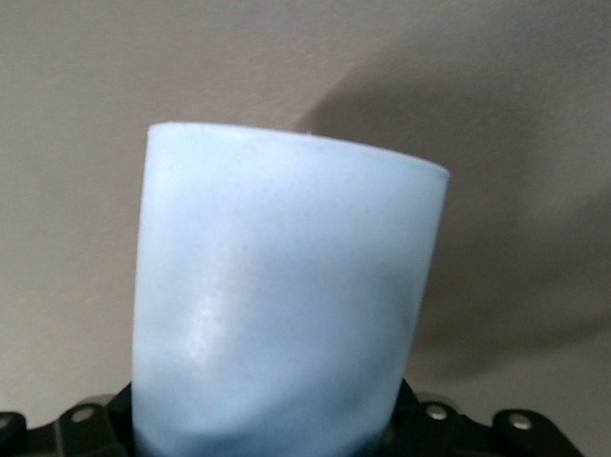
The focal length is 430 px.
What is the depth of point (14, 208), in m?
0.241
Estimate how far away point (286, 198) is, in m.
0.076
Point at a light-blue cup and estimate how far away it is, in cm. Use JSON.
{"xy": [285, 243], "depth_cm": 7.8}
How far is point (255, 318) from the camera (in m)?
0.082
